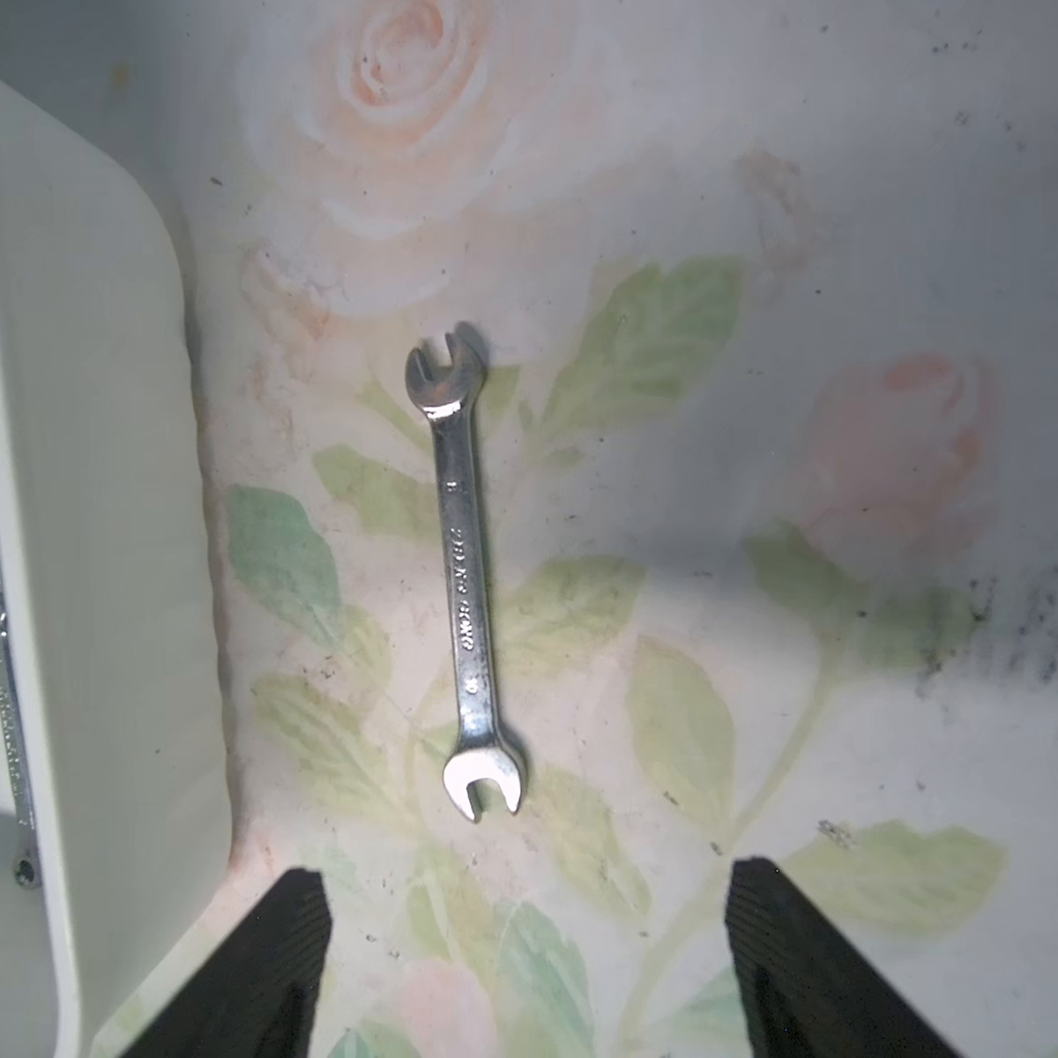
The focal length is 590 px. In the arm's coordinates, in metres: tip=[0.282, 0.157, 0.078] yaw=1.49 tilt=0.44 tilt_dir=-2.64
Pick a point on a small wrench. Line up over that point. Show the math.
Small wrench: pixel (442, 387)
Where the gripper would land: (573, 716)
Error right in the picture ~ -0.035 m
Error up in the picture ~ 0.081 m
Picture right, in the arm's axes = (cos(yaw), sin(yaw)) = (cos(1.49), sin(1.49)) = (0.081, 0.997)
Picture up, in the arm's axes = (-sin(yaw), cos(yaw)) = (-0.997, 0.081)
Move = error right * picture right + error up * picture up = -0.035 * (0.081, 0.997) + 0.081 * (-0.997, 0.081) = (-0.084, -0.028) m
New position = tip + move = (0.282, 0.157) + (-0.084, -0.028) = (0.198, 0.129) m
Distance to move = sqrt((-0.084)**2 + (-0.028)**2) = 0.089 m
Lined up before moving (within 0.02 m)? 0.089 >= 0.02, so no
